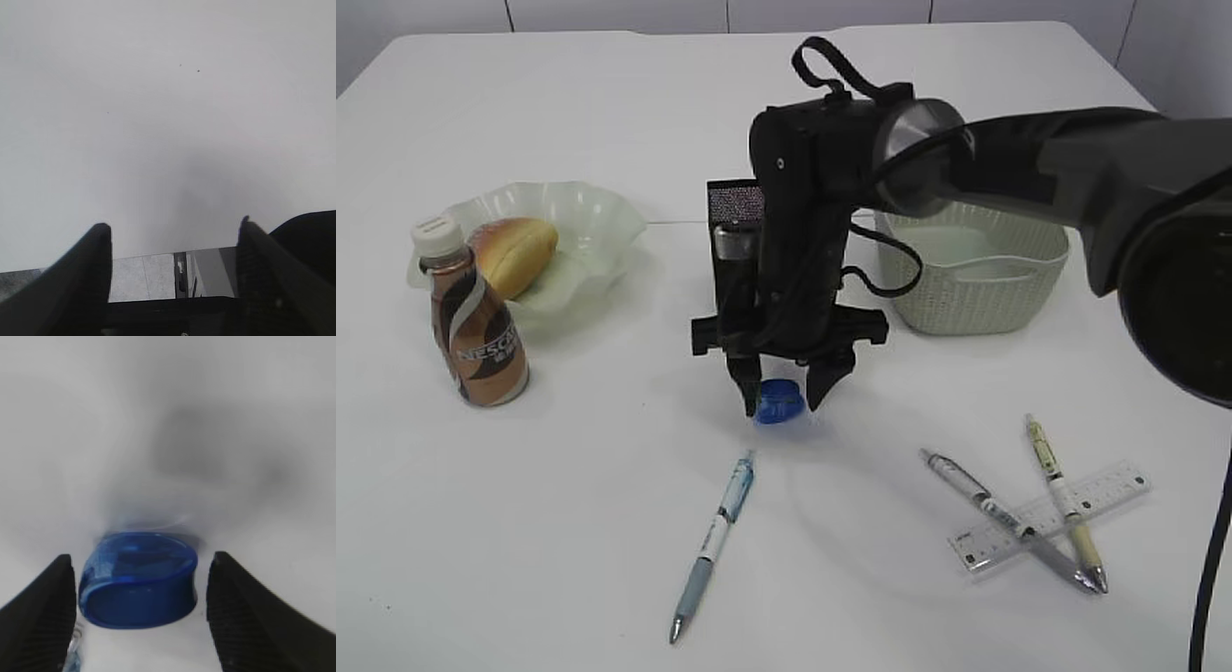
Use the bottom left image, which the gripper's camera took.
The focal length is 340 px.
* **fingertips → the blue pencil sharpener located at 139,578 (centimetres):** 1.6
